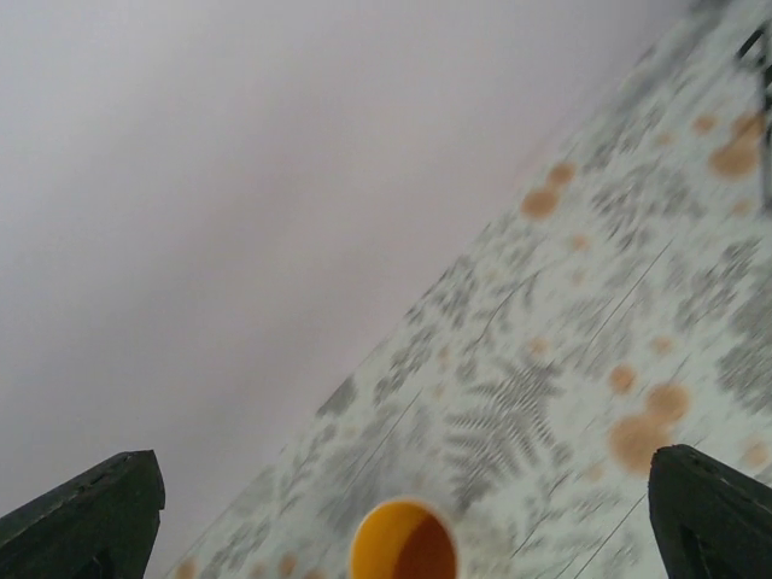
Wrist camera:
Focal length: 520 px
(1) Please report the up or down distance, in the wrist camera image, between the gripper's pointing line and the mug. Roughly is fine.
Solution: The gripper-frame vertical offset from the gripper line to the mug comes out to 28 cm down.
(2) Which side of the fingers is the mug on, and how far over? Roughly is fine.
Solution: Lining my fingers up with the mug takes a sideways move of 2 cm right.
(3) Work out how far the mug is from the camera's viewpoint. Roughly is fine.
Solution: Seen from the camera, the mug lies at a depth of 40 cm.
